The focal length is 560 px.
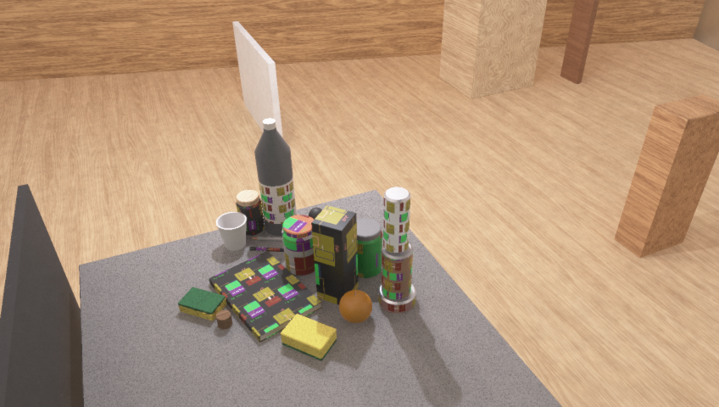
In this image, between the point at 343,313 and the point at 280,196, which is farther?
the point at 280,196

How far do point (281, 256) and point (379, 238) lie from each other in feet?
0.90

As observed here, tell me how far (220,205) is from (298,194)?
39.9 cm

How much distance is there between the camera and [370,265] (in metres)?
1.30

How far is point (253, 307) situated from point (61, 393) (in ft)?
1.30

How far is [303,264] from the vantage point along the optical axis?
4.296 ft

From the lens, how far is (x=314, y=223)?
114.7cm

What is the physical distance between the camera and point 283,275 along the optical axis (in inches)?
51.63

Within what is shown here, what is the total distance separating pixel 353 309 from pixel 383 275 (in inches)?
3.82

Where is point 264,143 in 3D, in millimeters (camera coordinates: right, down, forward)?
(-228, -143, 1332)

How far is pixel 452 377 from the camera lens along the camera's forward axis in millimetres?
1083

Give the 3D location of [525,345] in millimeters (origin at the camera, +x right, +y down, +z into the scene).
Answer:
(608, 521, 2044)

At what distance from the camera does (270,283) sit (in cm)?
128.8

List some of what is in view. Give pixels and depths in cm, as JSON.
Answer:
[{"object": "cylinder", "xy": [224, 319], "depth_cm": 118.1}, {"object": "book", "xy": [264, 294], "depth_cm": 125.8}, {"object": "sponge", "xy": [202, 303], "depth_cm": 122.4}]

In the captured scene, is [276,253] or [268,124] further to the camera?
[276,253]

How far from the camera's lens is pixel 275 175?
1360mm

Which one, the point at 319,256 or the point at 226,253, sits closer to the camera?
the point at 319,256

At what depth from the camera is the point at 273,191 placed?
1.39m
